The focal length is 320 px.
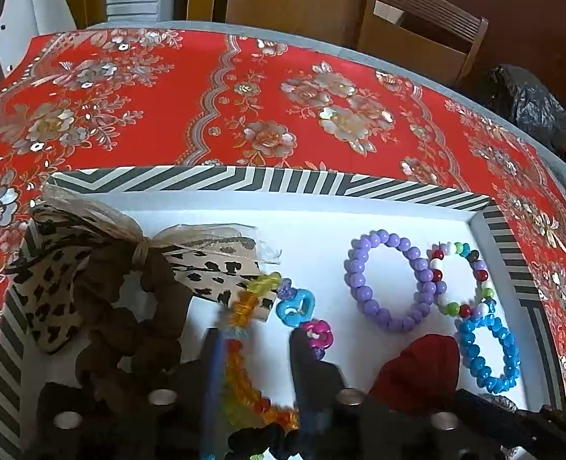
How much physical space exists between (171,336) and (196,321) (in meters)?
0.025

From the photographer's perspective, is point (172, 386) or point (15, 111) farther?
point (15, 111)

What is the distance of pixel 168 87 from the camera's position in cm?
27.6

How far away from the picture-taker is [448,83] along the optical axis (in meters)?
0.773

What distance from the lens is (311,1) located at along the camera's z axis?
26.99 inches

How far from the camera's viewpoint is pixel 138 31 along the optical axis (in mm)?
326

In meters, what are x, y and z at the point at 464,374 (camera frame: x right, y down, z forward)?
(0.122, 0.091, 0.167)

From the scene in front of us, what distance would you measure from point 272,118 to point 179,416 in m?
0.255

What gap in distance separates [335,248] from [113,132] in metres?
0.196

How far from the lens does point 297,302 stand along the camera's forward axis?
0.168 meters

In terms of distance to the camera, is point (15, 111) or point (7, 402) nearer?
point (7, 402)

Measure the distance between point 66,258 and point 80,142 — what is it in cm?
13.6

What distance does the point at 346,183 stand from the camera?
7.67 inches

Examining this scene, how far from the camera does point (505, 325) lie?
19.9cm

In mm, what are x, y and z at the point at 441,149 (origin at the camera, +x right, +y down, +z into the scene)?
(185, -96, 325)

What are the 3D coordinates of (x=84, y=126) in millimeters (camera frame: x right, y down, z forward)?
(-168, -94, 223)

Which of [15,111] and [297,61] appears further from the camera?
[297,61]

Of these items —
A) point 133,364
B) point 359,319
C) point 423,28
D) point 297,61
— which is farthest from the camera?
point 423,28

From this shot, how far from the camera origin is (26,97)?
23.7cm

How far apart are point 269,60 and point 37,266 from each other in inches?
13.46

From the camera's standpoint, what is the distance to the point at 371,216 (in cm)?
22.1

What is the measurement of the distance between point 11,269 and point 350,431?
147mm

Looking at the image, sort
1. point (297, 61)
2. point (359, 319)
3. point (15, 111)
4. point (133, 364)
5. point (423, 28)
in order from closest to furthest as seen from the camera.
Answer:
point (133, 364)
point (359, 319)
point (15, 111)
point (297, 61)
point (423, 28)
